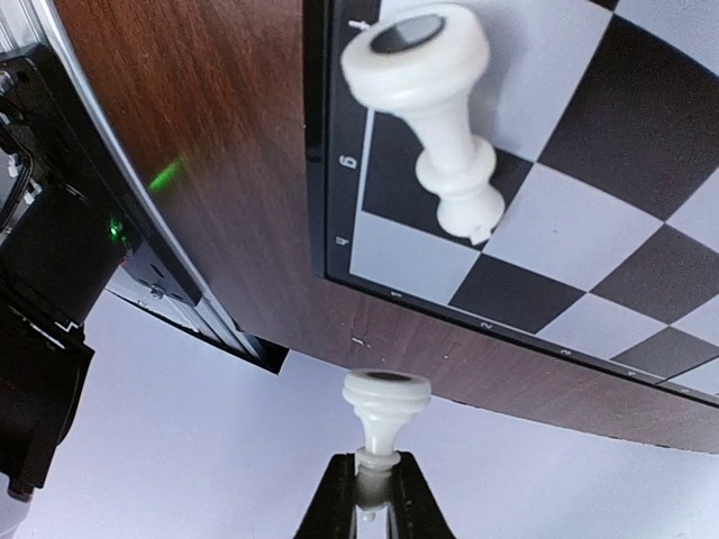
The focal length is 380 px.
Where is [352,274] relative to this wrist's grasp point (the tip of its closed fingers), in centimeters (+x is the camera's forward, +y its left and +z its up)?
(3.1, 0.6, 5.2)

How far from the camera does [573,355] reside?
11.8 cm

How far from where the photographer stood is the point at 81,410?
0.326 meters

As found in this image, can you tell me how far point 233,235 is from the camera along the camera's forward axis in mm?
165

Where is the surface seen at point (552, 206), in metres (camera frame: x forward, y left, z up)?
(0.071, -0.038, 0.012)

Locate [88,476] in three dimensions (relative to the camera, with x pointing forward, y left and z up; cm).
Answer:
(28.7, 29.4, -22.3)

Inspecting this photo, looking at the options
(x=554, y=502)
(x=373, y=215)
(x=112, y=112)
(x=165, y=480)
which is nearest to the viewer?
(x=373, y=215)

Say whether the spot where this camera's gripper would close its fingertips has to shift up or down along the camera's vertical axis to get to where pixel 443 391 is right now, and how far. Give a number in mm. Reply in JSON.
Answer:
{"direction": "down", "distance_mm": 32}

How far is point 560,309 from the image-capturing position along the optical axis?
99 millimetres

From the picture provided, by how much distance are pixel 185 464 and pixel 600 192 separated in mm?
377

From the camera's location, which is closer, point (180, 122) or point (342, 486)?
point (342, 486)

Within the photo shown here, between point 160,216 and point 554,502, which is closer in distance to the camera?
point 160,216

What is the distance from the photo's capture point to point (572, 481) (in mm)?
257

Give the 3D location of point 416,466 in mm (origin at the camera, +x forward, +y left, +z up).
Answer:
(82, -12, -48)

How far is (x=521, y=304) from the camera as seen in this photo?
104 mm

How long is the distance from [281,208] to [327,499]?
0.098 metres

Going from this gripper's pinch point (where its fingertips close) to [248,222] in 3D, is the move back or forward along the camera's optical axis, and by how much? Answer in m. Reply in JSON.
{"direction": "forward", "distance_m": 0.060}

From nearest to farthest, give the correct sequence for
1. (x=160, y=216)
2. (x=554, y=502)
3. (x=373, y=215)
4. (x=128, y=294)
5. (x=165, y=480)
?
(x=373, y=215), (x=160, y=216), (x=554, y=502), (x=165, y=480), (x=128, y=294)

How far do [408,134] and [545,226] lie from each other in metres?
0.035

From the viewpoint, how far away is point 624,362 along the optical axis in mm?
110

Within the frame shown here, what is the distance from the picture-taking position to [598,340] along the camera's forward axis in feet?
0.347

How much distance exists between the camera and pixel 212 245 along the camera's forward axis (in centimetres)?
18.3

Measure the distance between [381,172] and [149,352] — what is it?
0.384 m

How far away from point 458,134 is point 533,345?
9.6cm

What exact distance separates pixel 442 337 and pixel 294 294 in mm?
78

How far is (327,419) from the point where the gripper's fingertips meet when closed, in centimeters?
24.2

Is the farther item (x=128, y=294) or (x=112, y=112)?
(x=128, y=294)
